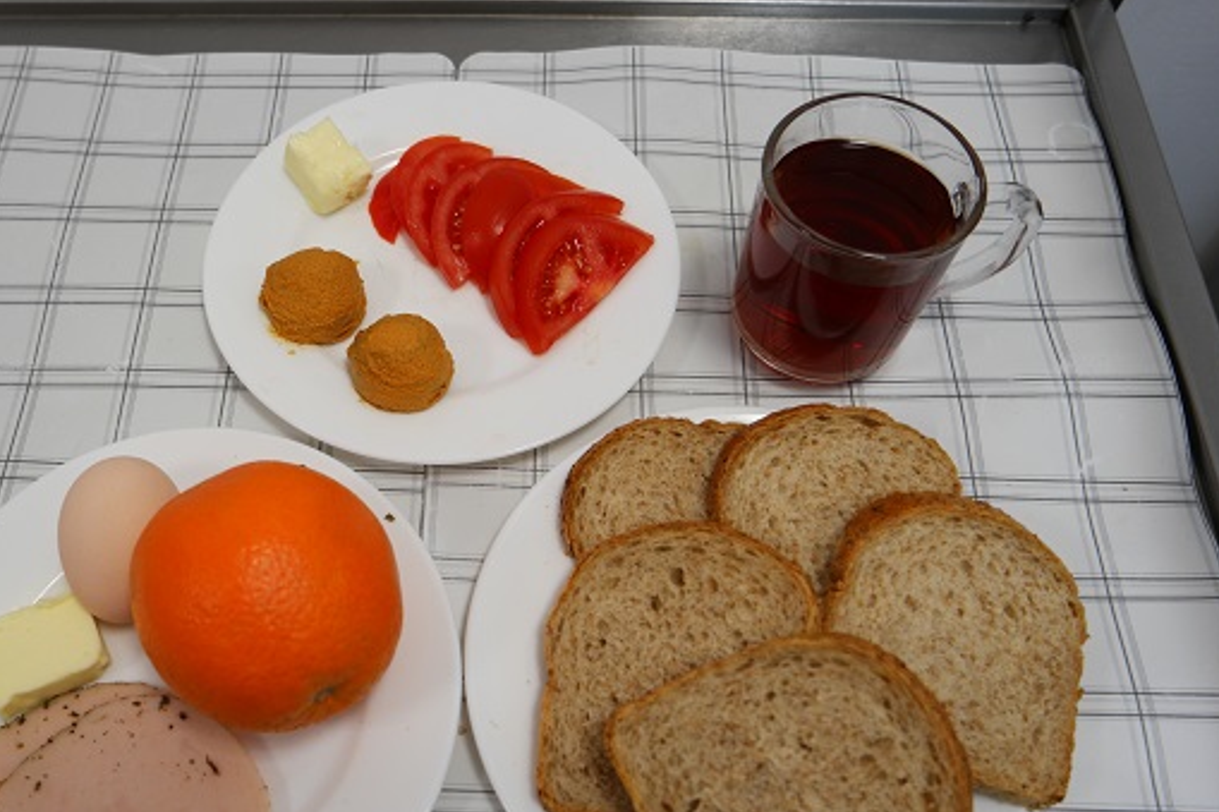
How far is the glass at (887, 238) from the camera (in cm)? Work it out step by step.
Opposite edges: (746, 228), (1039, 228)
Real span ~ 11.2 cm
Apparent span = 1039 - 746 = 293 px
Focal length ~ 1030 px
Distance = focal length * real span / apparent span = 1030 * 11.2 / 293 = 39.4 cm
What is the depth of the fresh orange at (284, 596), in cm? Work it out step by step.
Opposite edges: (130, 596), (402, 596)
Real span ~ 8.7 cm
Apparent span = 402 - 130 = 272 px
Distance = focal length * real span / apparent span = 1030 * 8.7 / 272 = 32.9 cm
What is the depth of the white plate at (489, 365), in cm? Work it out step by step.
Opposite edges: (201, 271), (680, 271)
Real span ~ 20.1 cm
Apparent span = 680 - 201 = 479 px
Distance = focal length * real span / apparent span = 1030 * 20.1 / 479 = 43.2 cm
